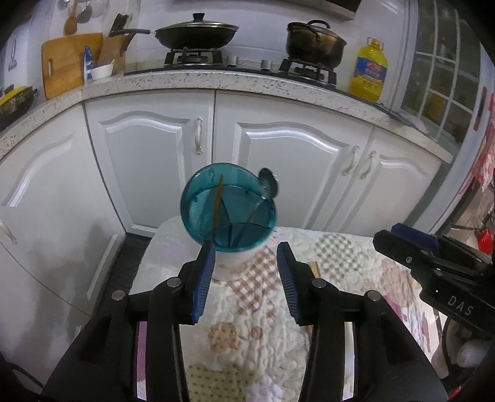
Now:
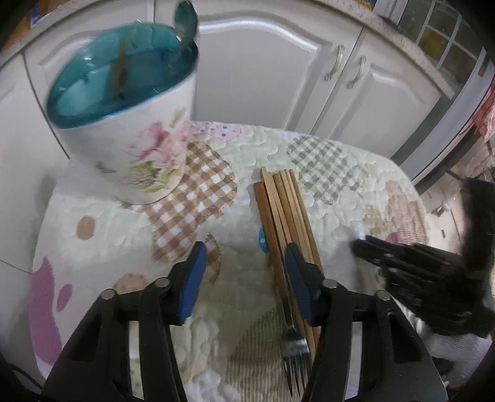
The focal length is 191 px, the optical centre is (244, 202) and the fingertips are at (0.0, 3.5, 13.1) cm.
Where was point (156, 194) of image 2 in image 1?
[238, 276]
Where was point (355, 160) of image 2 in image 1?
[359, 247]
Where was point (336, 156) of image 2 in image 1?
[346, 248]
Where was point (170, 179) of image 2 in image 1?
[245, 267]
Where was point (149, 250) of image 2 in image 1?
[235, 308]
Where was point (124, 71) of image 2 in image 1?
[222, 202]
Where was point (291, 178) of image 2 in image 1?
[316, 267]
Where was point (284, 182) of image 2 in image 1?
[312, 270]
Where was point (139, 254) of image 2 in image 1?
[228, 311]
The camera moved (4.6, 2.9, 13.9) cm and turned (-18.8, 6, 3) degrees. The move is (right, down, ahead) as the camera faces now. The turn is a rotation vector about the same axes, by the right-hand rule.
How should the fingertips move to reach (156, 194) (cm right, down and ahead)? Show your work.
Same point in image 1: (238, 276)
Lens distortion: too large to triangulate
Depth ~ 16.3 cm
Right of the camera ~ -8.2 cm
Down from the camera ~ -0.7 cm
From the fingertips = (right, down, depth) - fingertips = (-8.2, -0.7, 16.3) - (0.0, 3.5, 13.1) = (-8.2, -4.2, 3.2) cm
Would closing now pinch that exact spot? no
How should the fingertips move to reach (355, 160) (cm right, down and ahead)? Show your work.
Same point in image 1: (359, 247)
Lens distortion: too large to triangulate
Depth ~ 25.2 cm
Right of the camera ~ 16.8 cm
Down from the camera ~ -6.4 cm
From the fingertips = (right, down, depth) - fingertips = (16.8, -6.4, 25.2) - (0.0, 3.5, 13.1) = (16.8, -9.9, 12.1) cm
Would closing now pinch that exact spot? no
